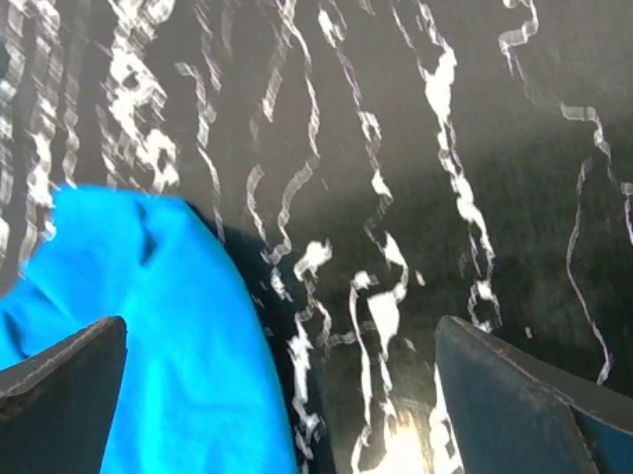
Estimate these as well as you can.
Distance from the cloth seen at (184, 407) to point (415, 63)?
19.8cm
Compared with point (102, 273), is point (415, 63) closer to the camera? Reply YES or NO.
YES
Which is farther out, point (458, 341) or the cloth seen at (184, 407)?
The cloth seen at (184, 407)
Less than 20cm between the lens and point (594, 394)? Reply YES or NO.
YES
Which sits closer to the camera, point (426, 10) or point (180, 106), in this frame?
Point (426, 10)
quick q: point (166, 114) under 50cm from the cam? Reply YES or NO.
YES
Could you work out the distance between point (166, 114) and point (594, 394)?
32.0cm
